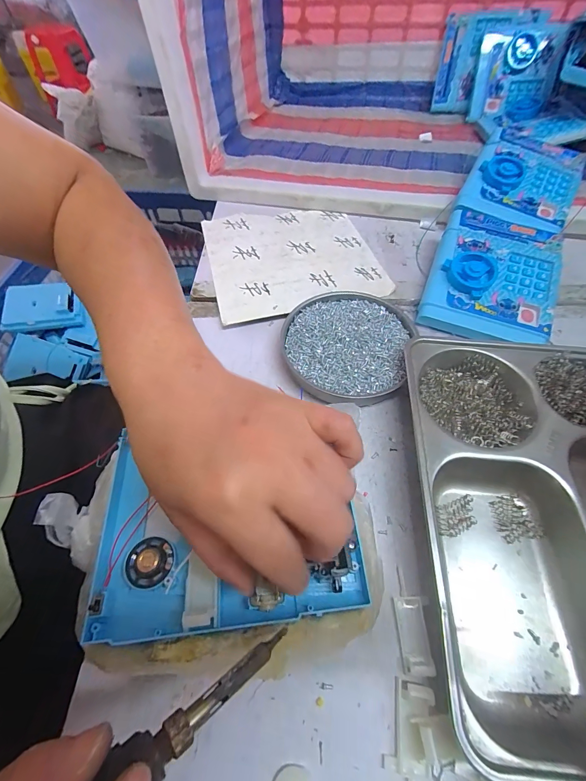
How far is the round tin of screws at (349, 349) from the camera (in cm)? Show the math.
Edge pixels: (281, 335), (415, 334)
True size ≈ 13.9 cm
Size in pixels = sqrt((415 - 281)^2 + (335 - 334)^2) = 134 px
Focal length ≈ 330 px
Distance from the camera = focal length * true size / size in pixels = 330 * 13.9 / 134 = 34.2 cm
